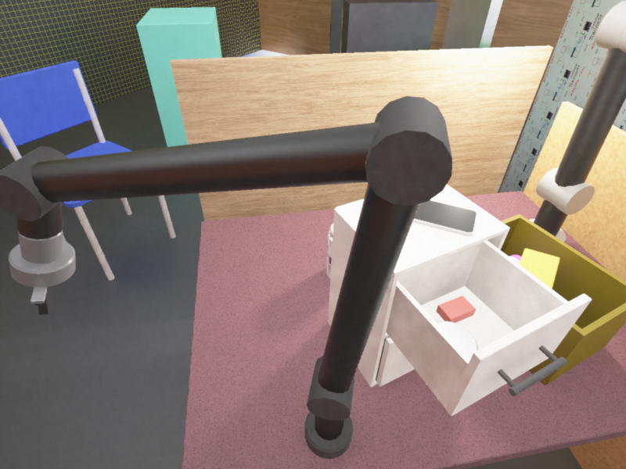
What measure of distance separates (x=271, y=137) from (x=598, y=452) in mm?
1426

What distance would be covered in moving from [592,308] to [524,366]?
1.243ft

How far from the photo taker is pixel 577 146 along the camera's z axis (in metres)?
0.911

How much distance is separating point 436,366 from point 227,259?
2.155 feet

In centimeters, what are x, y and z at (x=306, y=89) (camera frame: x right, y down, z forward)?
(-1.9, -42.1, 109.6)

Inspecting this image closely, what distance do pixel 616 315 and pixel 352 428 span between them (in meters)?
0.527

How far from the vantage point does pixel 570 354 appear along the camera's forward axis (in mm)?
703

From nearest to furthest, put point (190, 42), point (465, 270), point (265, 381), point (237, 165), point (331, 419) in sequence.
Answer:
point (237, 165), point (331, 419), point (465, 270), point (265, 381), point (190, 42)

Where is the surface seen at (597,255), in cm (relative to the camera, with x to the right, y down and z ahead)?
(81.4, 5.9, 108.2)

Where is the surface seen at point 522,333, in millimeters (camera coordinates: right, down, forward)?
(270, 128, 487)

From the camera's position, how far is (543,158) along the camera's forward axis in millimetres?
1244

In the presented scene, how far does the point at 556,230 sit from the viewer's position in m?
1.065

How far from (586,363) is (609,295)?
15.6 cm

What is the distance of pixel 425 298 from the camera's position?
0.701m

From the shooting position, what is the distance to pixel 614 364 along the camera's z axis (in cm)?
80.8

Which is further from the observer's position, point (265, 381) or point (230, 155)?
point (265, 381)

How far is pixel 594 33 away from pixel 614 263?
111.1cm

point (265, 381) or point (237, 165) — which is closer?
point (237, 165)

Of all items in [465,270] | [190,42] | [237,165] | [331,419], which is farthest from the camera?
[190,42]

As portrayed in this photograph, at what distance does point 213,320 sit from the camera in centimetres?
88.7

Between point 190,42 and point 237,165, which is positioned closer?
point 237,165

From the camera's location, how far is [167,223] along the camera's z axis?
2.007 m

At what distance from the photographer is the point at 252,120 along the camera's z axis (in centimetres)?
112.7
